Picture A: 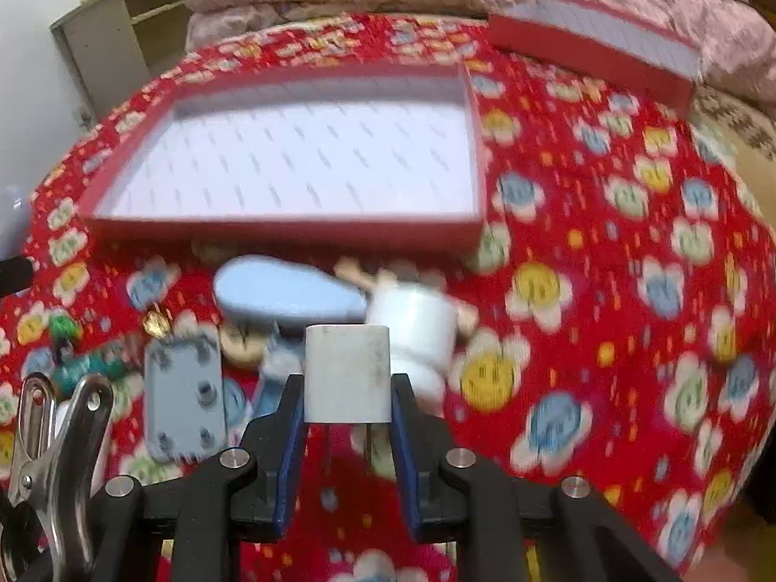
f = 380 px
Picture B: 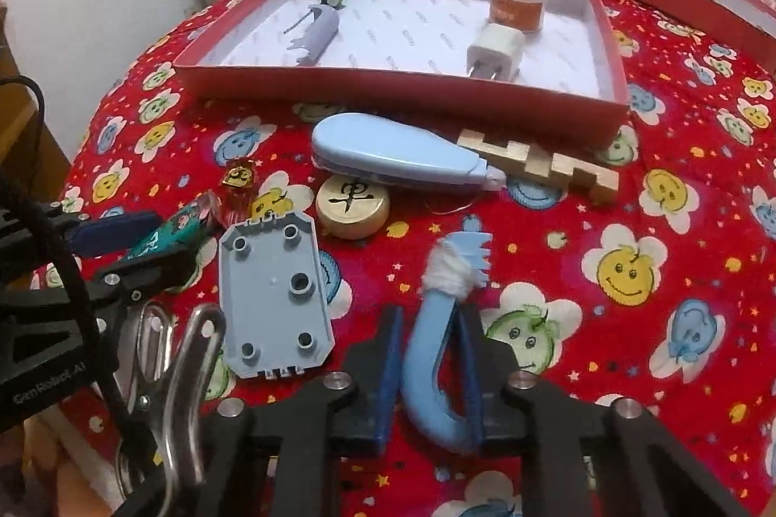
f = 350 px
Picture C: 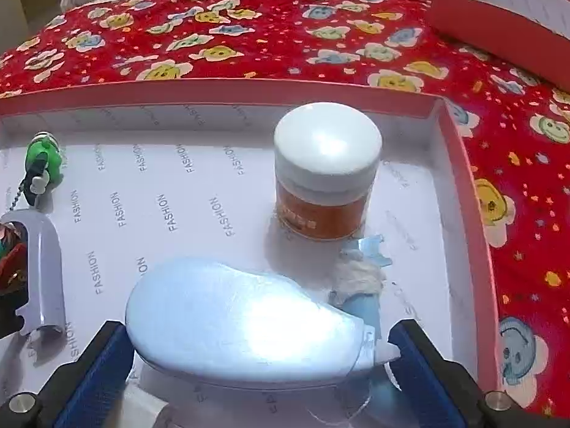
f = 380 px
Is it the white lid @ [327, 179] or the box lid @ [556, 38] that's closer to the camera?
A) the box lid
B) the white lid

B

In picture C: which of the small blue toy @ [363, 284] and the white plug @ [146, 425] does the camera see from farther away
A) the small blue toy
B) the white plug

A

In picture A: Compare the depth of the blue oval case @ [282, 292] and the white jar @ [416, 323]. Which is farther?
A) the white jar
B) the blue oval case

B

